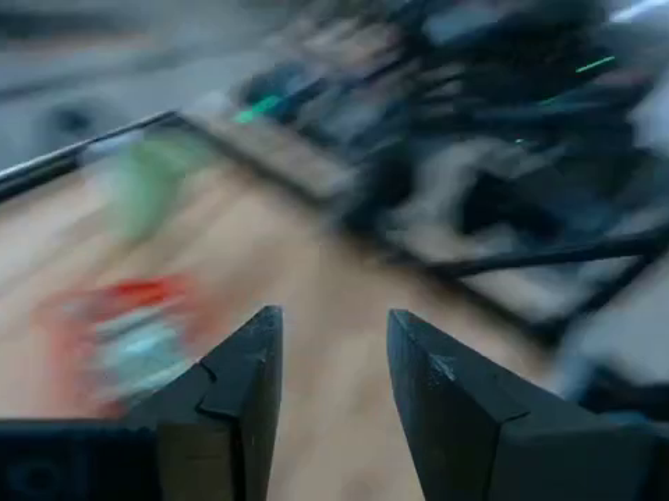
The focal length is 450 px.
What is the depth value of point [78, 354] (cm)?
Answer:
38.3 centimeters
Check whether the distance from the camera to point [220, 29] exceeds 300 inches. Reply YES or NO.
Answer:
NO
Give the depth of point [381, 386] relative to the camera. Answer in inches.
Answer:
20.2 inches
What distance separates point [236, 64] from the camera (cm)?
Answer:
272.8 centimeters
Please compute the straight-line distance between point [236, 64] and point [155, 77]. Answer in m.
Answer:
0.596 meters
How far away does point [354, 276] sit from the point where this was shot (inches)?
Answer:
24.9 inches
